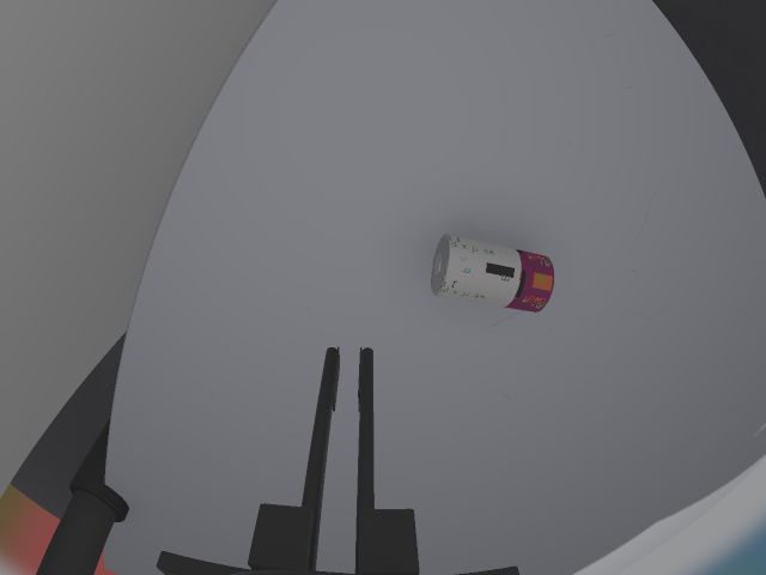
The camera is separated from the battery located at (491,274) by 17.9 cm.
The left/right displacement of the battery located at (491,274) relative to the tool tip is 7.0 cm to the right.
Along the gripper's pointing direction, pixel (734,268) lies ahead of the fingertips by 5.7 cm.
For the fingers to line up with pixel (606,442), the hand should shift 23.9 cm to the right.
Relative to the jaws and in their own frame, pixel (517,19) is 8.7 cm to the right, 16.3 cm up and 5.5 cm forward.
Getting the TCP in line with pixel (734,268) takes 32.1 cm to the right and 2.2 cm up.
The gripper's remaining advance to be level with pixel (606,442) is 5.8 cm.
